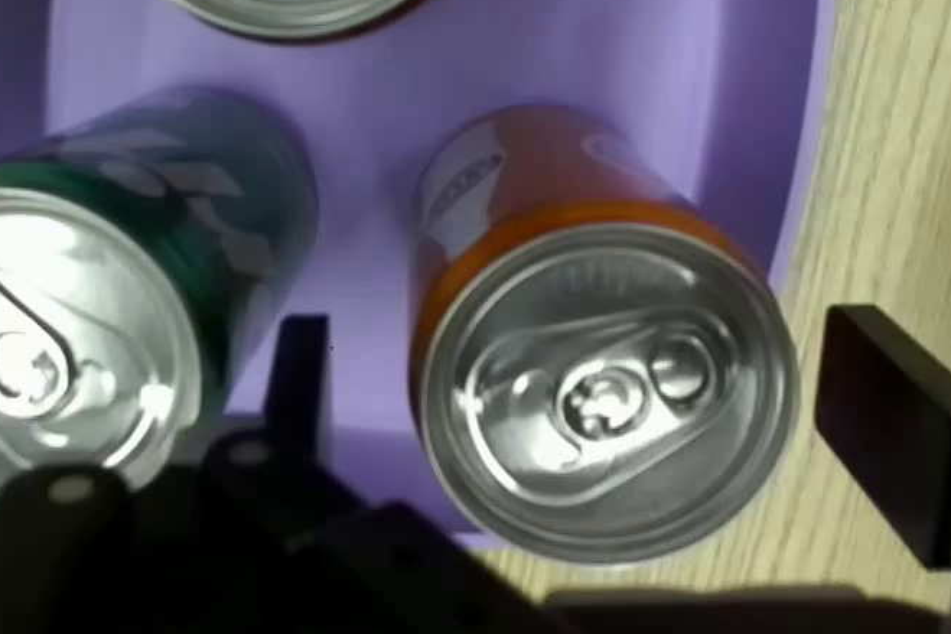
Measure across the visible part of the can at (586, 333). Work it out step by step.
Physical span ≈ 5.2 cm
Endpoints: (440, 480), (702, 217)
Span in the image = √((702 - 440)² + (480 - 217)²) = 371 px
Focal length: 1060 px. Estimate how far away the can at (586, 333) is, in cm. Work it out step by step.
Distance = focal length × physical span / span in the image = 1060 × 5.2 / 371 = 14.9 cm
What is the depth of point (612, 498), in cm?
15.1
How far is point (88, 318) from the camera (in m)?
0.146
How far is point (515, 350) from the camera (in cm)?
14.7
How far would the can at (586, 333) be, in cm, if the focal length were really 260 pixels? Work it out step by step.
Distance = focal length × physical span / span in the image = 260 × 5.2 / 371 = 3.6 cm
